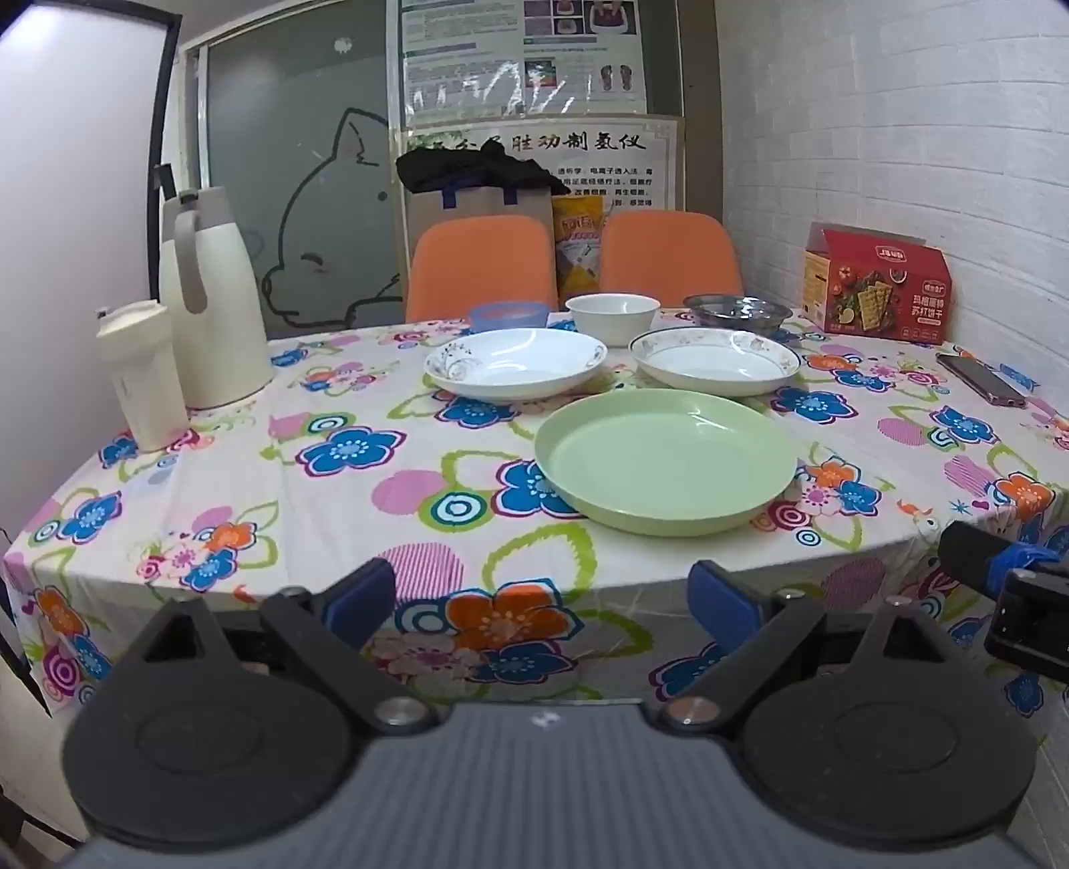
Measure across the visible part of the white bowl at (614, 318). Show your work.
Physical size ≈ 9.1 cm
Edge pixels: (574, 317), (652, 322)
Apparent size = √((652 - 574)² + (322 - 317)²) = 78 px
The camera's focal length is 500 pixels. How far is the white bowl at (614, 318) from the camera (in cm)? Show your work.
Distance from the camera = focal length · physical size / apparent size = 500 · 9.1 / 78 = 58.3 cm
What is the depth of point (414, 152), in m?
1.282
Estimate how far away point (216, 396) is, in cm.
47.9
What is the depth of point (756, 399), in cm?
43.2
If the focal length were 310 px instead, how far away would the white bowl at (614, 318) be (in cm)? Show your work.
Distance from the camera = focal length · physical size / apparent size = 310 · 9.1 / 78 = 36.2 cm
